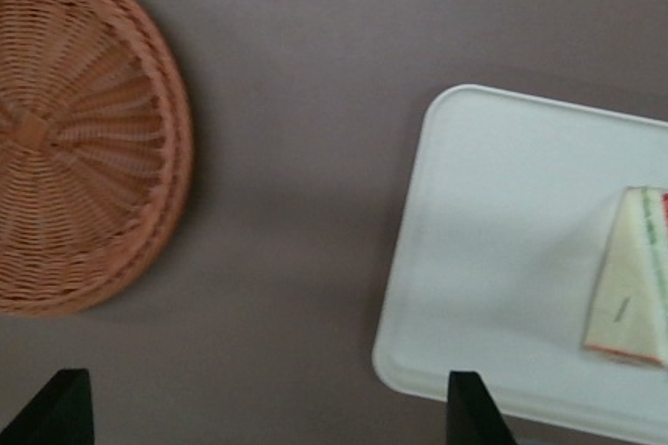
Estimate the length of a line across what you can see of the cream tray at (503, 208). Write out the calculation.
Actual size ~ 26.9 cm
Edges: (587, 432), (653, 120)
Apparent size = sqrt((653 - 587)**2 + (432 - 120)**2) = 319 px
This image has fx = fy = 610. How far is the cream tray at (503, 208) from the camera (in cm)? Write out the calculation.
Depth = focal length * actual size / apparent size = 610 * 26.9 / 319 = 51.4 cm
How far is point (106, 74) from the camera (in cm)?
49.4
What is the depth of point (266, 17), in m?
0.489
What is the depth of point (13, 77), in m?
0.503
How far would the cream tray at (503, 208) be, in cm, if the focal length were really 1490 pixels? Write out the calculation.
Depth = focal length * actual size / apparent size = 1490 * 26.9 / 319 = 125.6 cm
